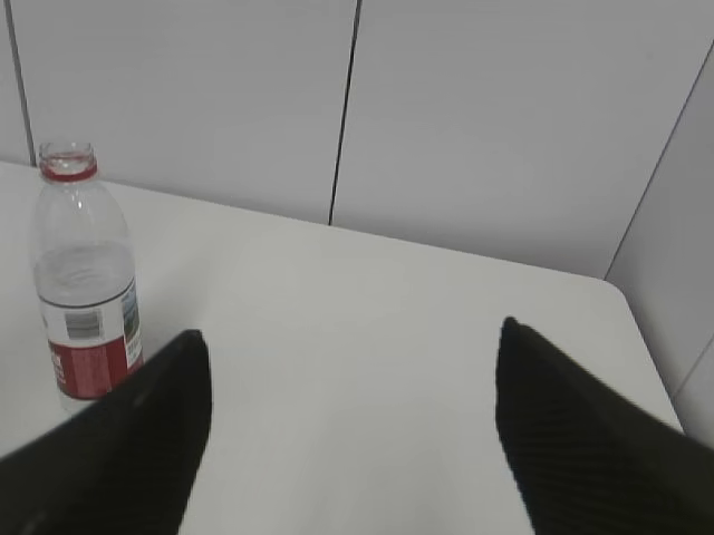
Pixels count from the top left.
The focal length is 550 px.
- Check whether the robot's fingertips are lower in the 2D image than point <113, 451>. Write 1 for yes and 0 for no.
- 0
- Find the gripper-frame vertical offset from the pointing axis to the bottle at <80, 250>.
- 7.1 centimeters down
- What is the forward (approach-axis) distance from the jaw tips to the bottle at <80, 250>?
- about 21.8 centimeters
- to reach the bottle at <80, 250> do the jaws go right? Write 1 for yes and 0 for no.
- 0
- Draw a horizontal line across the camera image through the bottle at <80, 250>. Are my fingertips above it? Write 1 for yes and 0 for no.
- 0
